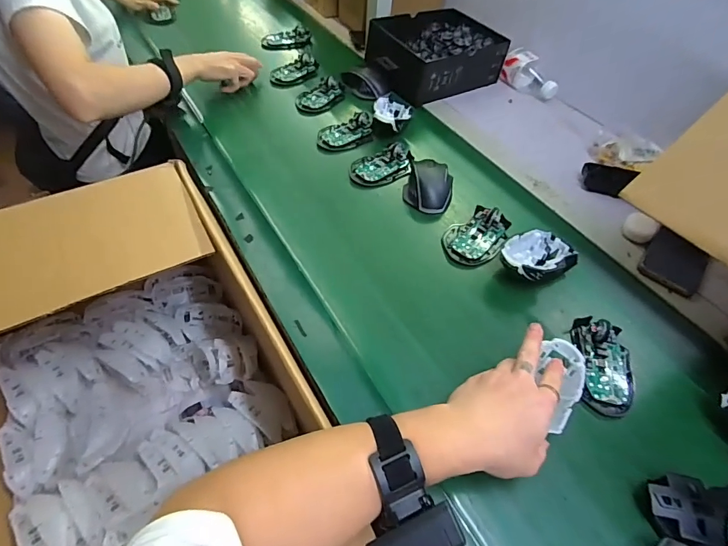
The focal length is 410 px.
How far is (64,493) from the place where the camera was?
511 mm

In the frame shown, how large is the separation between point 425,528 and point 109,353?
0.556m

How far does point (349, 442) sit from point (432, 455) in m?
0.064

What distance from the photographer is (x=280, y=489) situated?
29.5 cm

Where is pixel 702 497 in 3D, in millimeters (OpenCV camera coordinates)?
(308, 204, 371)

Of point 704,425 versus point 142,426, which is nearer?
point 704,425

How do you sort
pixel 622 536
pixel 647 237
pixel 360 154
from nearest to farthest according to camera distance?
pixel 622 536 → pixel 647 237 → pixel 360 154

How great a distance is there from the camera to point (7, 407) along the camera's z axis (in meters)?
0.569

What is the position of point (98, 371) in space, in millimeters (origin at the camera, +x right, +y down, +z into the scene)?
(-409, 152, 630)

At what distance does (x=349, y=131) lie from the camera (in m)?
0.723

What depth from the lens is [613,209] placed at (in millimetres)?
627

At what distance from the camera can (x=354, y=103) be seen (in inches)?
33.09

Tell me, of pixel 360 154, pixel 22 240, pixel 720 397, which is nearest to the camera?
pixel 720 397

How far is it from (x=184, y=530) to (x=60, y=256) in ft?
1.492

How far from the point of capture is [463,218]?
61.4 centimetres

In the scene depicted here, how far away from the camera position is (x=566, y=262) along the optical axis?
0.519m

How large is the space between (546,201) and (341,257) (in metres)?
0.348

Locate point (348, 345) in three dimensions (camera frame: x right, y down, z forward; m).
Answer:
(-0.018, 0.082, 0.462)

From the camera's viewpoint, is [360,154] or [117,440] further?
[360,154]

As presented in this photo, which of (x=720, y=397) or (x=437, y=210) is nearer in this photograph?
(x=720, y=397)

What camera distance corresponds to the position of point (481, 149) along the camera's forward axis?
73.4cm

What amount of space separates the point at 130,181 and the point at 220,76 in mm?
299

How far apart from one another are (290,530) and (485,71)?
0.885 meters
